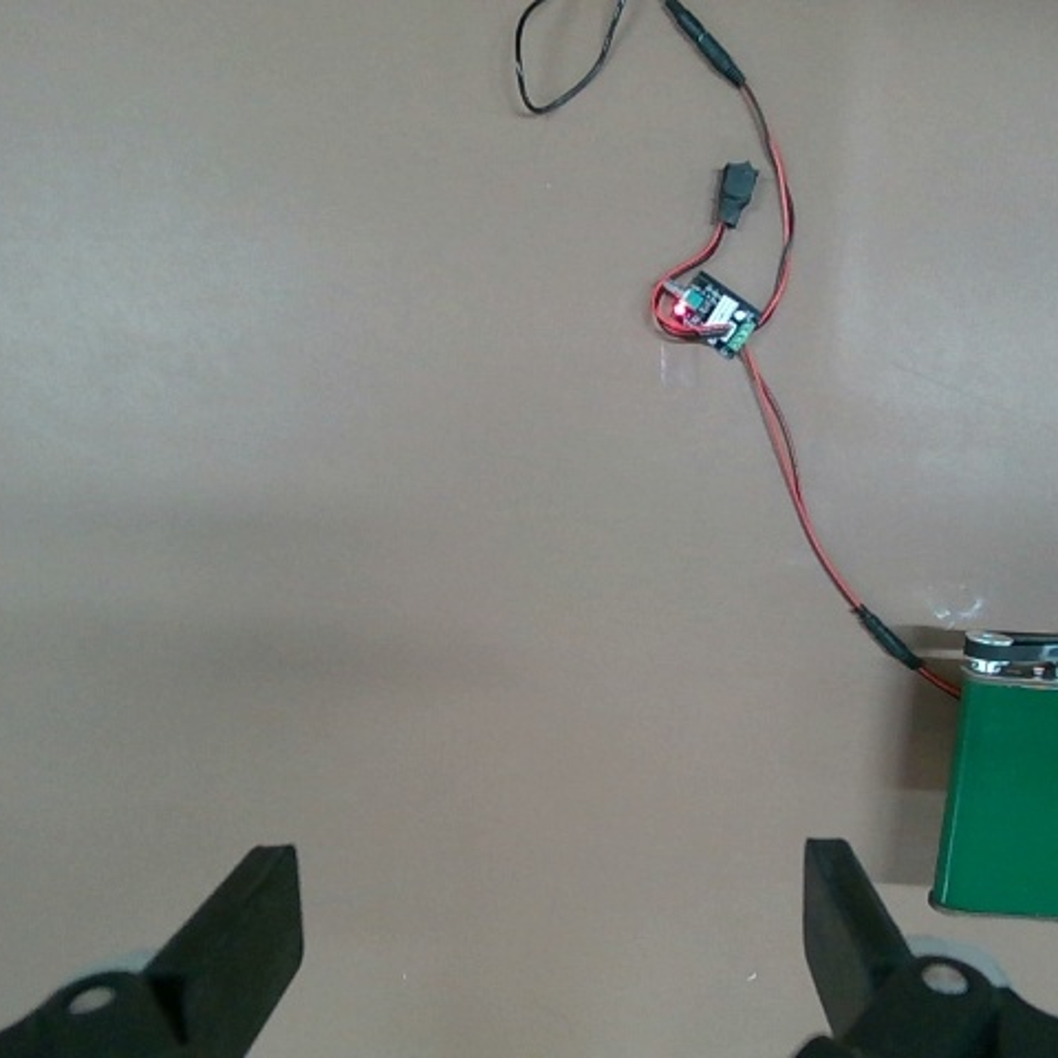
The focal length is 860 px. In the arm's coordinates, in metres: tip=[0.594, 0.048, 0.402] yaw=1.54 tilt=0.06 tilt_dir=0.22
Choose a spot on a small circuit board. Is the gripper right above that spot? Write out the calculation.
Small circuit board: pixel (708, 307)
Spot straight below the gripper: (586, 541)
Error right in the image ≈ 0.080 m
Error up in the image ≈ 0.150 m
Image right, in the arm's axes = (cos(yaw), sin(yaw)) = (cos(1.54), sin(1.54)) = (0.031, 1.000)
Image up, in the arm's axes = (-sin(yaw), cos(yaw)) = (-1.000, 0.031)
Move = error right · image right + error up · image up = 0.080 · (0.031, 1.000) + 0.150 · (-1.000, 0.031) = (-0.148, 0.085) m
New position = tip + move = (0.594, 0.048) + (-0.148, 0.085) = (0.446, 0.133) m
Length of the move = √((-0.148)² + 0.085²) = 0.171 m
Lined up (within 0.02 m)? 0.171 ≥ 0.02, so no
